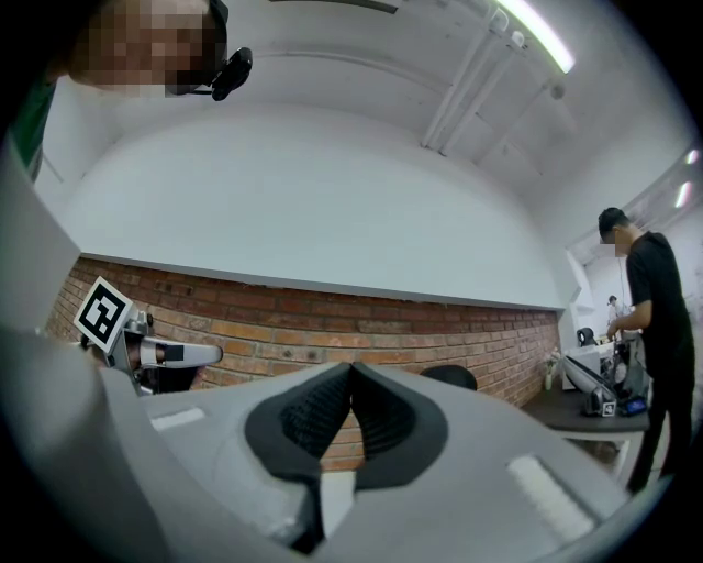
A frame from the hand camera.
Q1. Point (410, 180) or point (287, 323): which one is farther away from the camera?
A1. Point (410, 180).

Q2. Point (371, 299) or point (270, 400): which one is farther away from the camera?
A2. Point (371, 299).

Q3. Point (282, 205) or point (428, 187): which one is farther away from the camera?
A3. Point (428, 187).

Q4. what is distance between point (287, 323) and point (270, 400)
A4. 22.4 inches.

